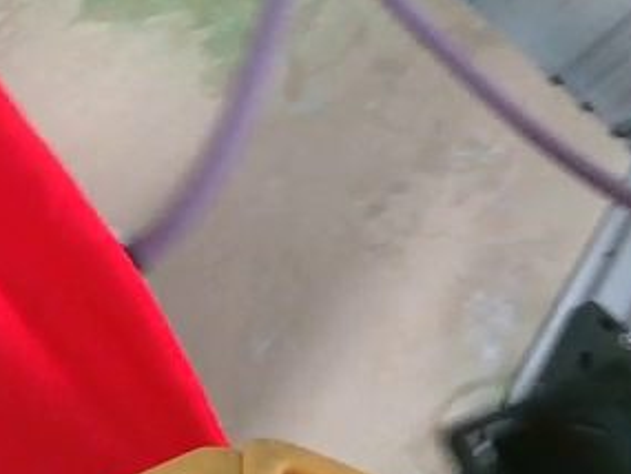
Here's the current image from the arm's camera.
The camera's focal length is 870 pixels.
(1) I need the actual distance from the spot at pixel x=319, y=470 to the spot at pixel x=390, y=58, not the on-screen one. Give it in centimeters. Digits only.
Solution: 51.4
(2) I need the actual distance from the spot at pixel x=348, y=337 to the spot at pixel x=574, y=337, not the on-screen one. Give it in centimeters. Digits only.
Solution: 15.0
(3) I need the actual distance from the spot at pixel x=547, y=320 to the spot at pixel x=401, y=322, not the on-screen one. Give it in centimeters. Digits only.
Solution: 10.2
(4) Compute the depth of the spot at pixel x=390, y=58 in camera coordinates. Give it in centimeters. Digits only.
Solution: 57.6
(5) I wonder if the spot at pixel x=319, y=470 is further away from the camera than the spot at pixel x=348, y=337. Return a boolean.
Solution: False
